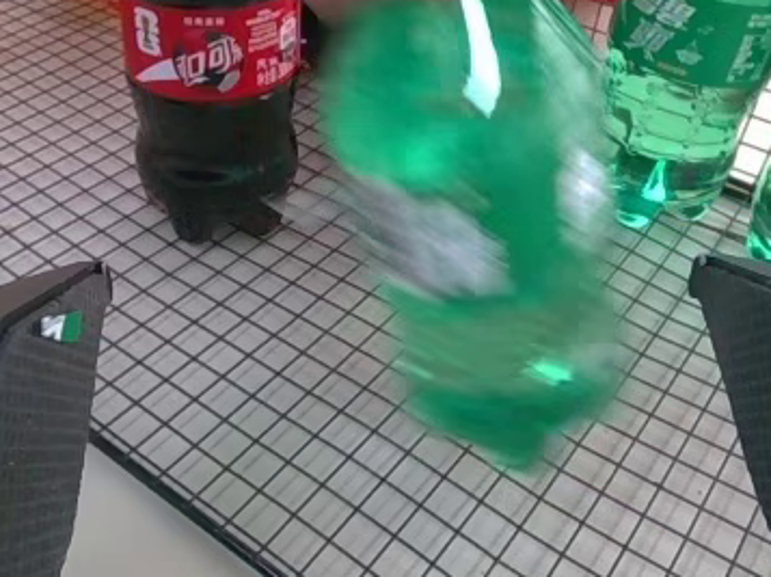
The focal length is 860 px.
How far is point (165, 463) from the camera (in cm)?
25.0
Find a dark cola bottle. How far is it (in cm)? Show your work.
Position in the image: (210, 29)
Edge pixels: (124, 43), (299, 28)
Apparent span = √((299 − 124)² + (43 − 28)²) = 176 px
Real span ≈ 5.8 cm
Distance = focal length × real span / apparent span = 860 × 5.8 / 176 = 28.3 cm
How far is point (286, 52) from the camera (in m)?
0.29
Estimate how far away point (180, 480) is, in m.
0.25
